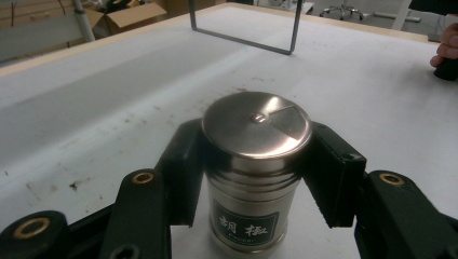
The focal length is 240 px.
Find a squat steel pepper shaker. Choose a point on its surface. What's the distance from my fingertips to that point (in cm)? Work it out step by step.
Where the fingertips would meet: at (249, 145), depth ≈ 11.4 cm
Squat steel pepper shaker: at (256, 126), depth ≈ 7.4 cm
Forward = object depth - fingertip depth = 7.4 - 11.4 = -4.0 cm
Right of the fingertips ≈ -0.1 cm
Down from the fingertips ≈ -0.8 cm
Distance = √(forward² + right² + down²) = √((-4.0)² + (-0.1)² + (-0.8)²) = 4.1 cm
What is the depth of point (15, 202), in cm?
15.6
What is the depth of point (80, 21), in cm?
143.3
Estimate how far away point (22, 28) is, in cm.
126.6
